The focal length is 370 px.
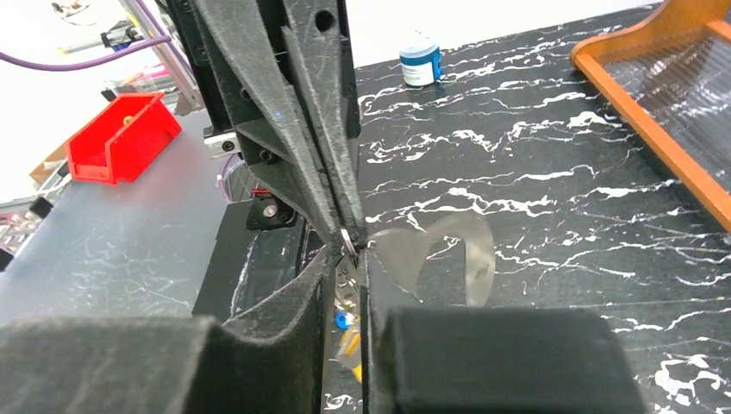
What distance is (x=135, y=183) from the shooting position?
0.643 metres

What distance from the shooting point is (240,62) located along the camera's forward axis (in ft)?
0.422

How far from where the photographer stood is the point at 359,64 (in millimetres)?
716

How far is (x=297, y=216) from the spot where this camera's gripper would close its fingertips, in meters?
0.353

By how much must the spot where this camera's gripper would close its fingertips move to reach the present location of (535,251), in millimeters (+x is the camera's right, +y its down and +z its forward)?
(177, 23, 222)

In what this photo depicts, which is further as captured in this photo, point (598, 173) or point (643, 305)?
point (598, 173)

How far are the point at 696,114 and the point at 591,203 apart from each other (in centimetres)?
18.1

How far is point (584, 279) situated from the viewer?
340 millimetres

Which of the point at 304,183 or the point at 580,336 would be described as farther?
the point at 304,183

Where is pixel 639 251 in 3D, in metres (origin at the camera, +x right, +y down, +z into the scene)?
(0.254, 0.038, 0.344)

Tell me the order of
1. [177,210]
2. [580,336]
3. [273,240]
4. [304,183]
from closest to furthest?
1. [580,336]
2. [304,183]
3. [273,240]
4. [177,210]

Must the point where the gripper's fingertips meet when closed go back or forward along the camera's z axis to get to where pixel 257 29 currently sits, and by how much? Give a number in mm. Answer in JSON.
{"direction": "back", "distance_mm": 19}

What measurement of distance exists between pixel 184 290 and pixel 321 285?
1.364ft

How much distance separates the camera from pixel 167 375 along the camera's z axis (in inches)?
1.19

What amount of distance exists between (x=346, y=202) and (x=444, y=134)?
1.376ft

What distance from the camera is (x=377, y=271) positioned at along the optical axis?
113mm

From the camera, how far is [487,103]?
1.772ft

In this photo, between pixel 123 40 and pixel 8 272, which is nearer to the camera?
pixel 8 272

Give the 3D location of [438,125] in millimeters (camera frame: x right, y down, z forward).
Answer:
(103, -122, 536)

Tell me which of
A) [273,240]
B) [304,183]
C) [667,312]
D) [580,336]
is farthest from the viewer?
[273,240]

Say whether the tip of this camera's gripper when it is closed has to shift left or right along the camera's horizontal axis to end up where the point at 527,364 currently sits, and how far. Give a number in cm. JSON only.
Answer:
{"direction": "right", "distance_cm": 2.1}

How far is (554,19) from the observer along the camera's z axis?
639 millimetres

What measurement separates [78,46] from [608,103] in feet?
4.717

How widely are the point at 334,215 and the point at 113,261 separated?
1.737 ft

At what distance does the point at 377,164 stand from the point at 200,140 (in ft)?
1.200

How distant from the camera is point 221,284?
44.4 centimetres

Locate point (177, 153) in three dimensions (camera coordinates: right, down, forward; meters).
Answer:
(-0.341, -0.103, 0.670)
